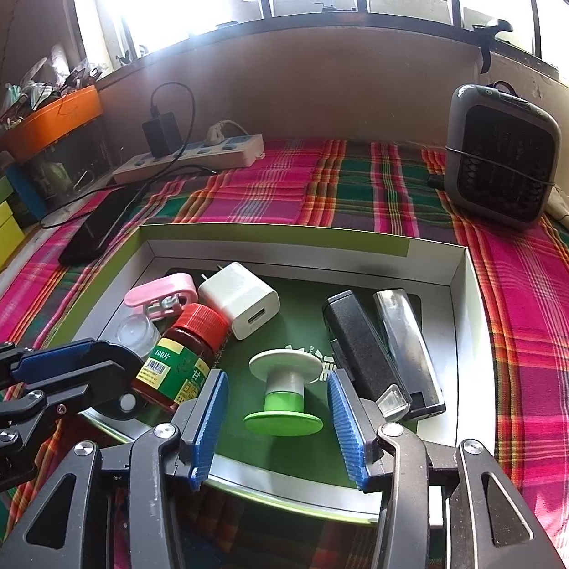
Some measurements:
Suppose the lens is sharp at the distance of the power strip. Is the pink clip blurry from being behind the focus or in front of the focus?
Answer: in front of the focus
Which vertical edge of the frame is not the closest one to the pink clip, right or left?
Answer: right
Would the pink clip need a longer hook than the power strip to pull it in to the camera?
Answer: no
